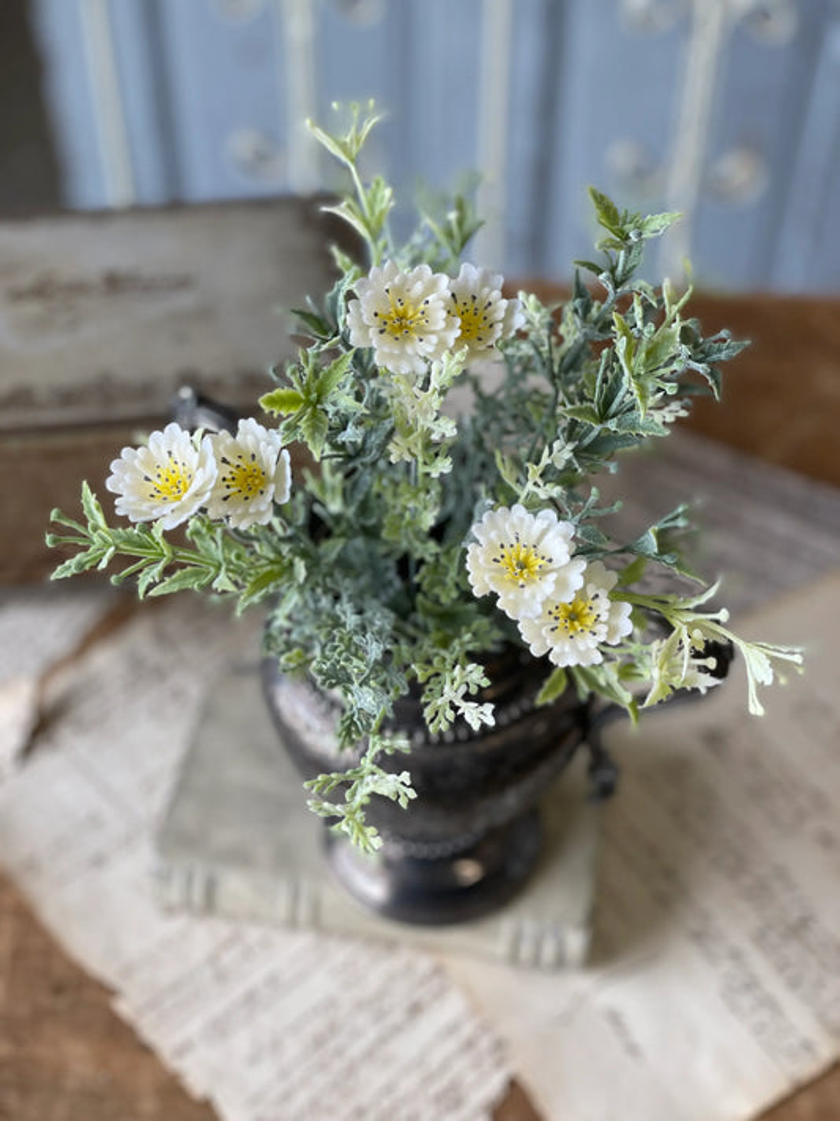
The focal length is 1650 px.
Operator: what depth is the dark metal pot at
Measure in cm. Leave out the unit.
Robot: 68.0
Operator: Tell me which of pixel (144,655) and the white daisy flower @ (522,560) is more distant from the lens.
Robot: pixel (144,655)
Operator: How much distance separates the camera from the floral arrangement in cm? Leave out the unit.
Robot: 59.0
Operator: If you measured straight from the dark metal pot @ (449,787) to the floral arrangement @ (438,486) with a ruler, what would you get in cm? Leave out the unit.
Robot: 15.0
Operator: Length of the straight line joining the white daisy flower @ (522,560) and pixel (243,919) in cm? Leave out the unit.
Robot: 33.7
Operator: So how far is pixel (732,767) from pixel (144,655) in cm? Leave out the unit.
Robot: 33.4
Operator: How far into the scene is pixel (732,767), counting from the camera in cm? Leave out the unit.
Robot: 87.7
